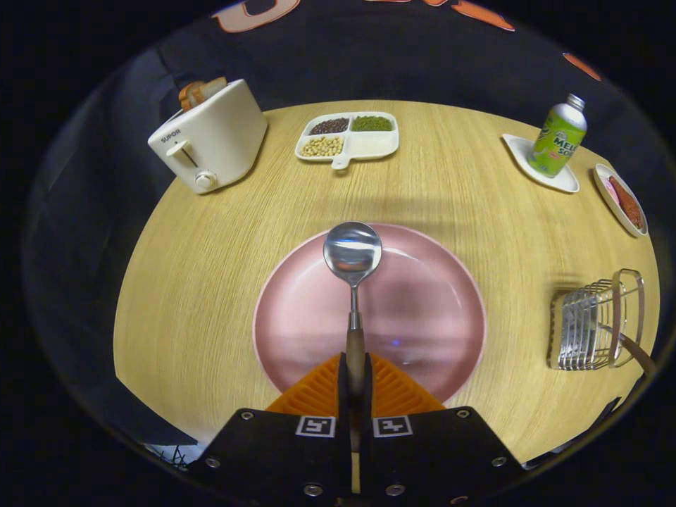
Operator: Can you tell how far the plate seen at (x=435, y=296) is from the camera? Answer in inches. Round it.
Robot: 8 inches
